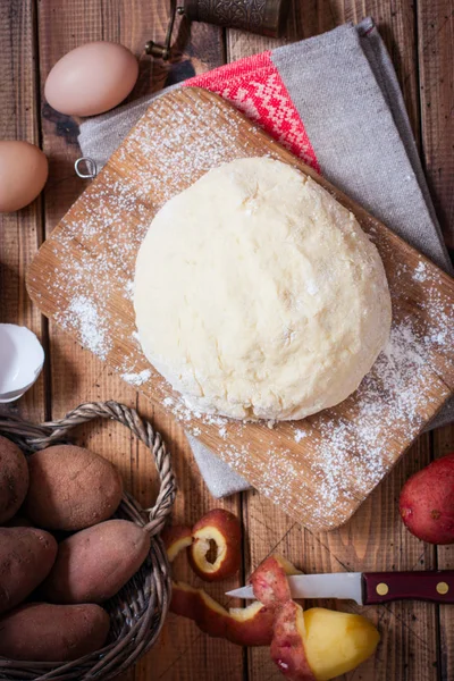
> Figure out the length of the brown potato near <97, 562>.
8.0 cm
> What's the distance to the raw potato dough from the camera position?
62.9 cm
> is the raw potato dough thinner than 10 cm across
no
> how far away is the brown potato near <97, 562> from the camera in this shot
66.2 cm
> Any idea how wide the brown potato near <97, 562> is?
4.7 cm
